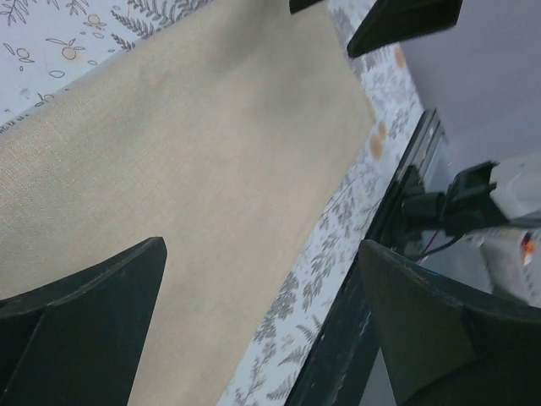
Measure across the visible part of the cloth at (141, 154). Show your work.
Physical size ≈ 25.8 cm
Edges: (51, 103), (301, 246)
Size in pixels = √((301 - 51)² + (246 - 103)²) = 288 px
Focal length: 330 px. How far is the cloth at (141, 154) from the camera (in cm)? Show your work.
Depth = focal length · physical size / size in pixels = 330 · 25.8 / 288 = 29.6 cm
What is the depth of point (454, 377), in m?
0.07
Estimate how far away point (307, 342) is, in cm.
35.9
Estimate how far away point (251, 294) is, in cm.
30.9
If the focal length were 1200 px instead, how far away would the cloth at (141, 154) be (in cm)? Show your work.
Depth = focal length · physical size / size in pixels = 1200 · 25.8 / 288 = 107.5 cm
